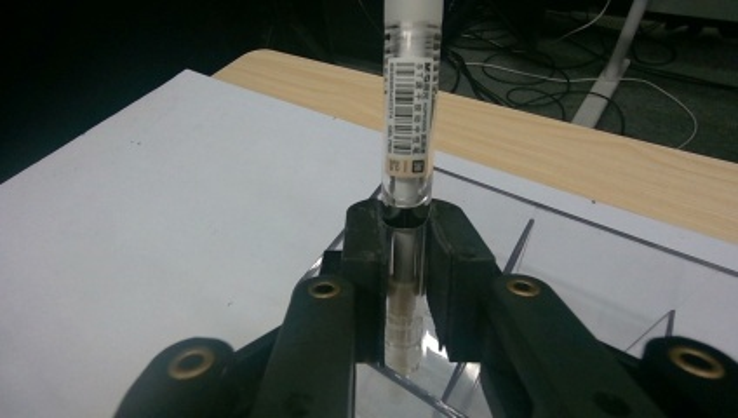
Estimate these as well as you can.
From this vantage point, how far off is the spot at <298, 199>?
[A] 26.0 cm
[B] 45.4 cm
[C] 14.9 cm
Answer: A
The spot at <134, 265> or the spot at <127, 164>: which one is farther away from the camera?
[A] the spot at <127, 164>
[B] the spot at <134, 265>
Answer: A
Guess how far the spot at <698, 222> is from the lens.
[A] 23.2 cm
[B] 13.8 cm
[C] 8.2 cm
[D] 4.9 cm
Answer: A
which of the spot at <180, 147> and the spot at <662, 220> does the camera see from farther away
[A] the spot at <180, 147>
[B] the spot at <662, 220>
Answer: A
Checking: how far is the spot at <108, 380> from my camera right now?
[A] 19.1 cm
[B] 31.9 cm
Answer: A
